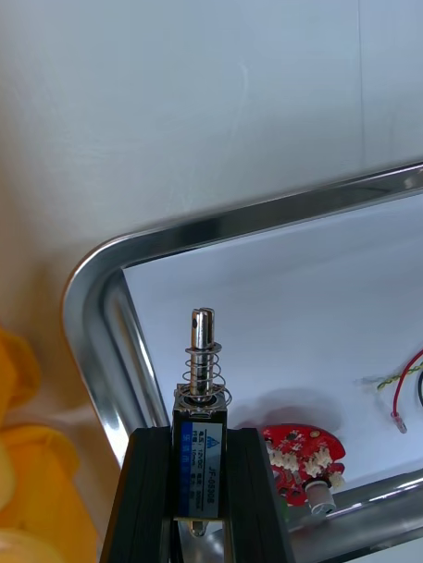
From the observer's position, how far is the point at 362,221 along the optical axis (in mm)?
198

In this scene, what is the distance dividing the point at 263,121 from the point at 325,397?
6.76 inches

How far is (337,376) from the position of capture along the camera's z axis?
0.764 feet

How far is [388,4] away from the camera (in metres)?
0.16

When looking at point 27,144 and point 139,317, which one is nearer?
point 27,144

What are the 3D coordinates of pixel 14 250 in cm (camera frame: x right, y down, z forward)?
(-9.5, -1.5, 17.0)

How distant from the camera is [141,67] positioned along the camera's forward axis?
0.15 meters

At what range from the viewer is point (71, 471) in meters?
0.21

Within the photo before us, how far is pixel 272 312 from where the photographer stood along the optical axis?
0.21 metres

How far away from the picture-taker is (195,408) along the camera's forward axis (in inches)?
3.70

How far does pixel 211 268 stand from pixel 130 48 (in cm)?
10.7

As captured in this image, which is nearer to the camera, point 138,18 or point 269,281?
point 138,18

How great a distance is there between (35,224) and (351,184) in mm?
145

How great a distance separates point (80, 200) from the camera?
0.549 feet

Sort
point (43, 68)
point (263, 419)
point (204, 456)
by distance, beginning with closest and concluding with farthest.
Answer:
point (204, 456) < point (43, 68) < point (263, 419)

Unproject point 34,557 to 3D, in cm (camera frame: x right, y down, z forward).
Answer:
(-7.5, 11.7, 15.4)

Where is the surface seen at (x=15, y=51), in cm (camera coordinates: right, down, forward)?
(-8.1, -9.5, 14.2)

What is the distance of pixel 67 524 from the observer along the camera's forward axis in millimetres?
185

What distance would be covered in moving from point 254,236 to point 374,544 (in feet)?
0.75

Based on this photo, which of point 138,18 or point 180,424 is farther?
point 138,18

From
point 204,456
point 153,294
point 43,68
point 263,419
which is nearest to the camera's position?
point 204,456

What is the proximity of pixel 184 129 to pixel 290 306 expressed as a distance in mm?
110
